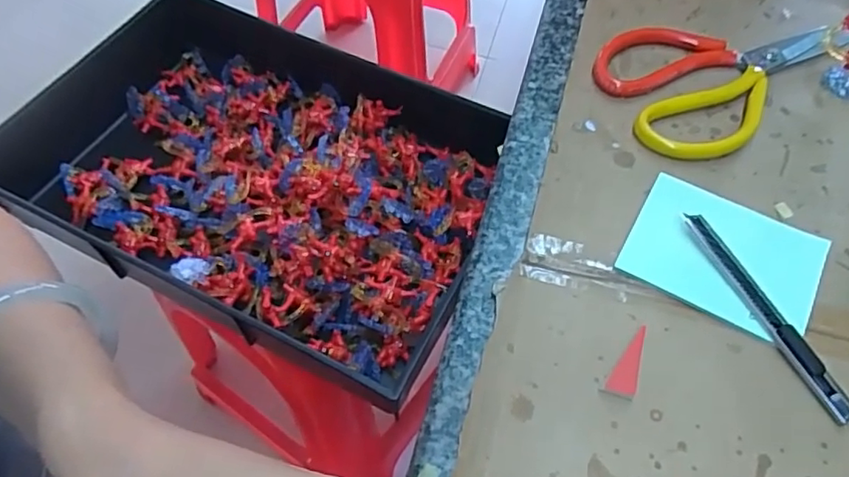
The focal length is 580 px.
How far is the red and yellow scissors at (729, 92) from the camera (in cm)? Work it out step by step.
Opposite edges: (598, 52), (825, 52)
Physical size across the view ≈ 15.1 cm
Size in pixels = 825 − 598 = 227 px
Distance from the camera = focal length × physical size ÷ size in pixels = 580 × 15.1 ÷ 227 = 38.6 cm
